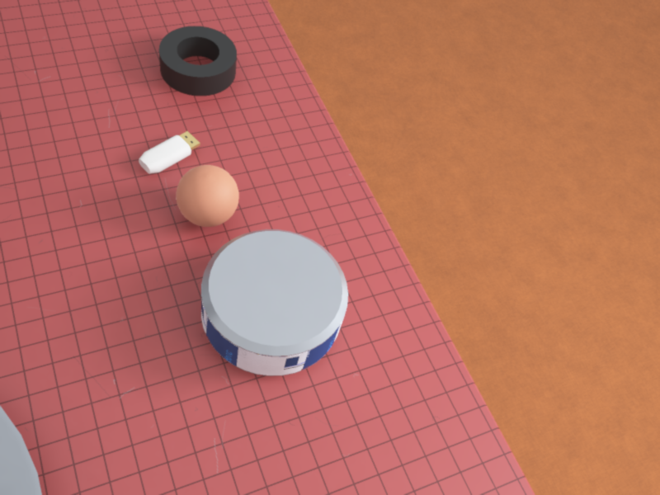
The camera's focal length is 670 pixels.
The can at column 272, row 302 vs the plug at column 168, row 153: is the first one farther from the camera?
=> no
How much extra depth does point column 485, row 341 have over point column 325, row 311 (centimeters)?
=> Point column 485, row 341 is 114.0 centimeters farther back.
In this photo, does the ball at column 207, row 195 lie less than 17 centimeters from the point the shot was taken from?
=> no
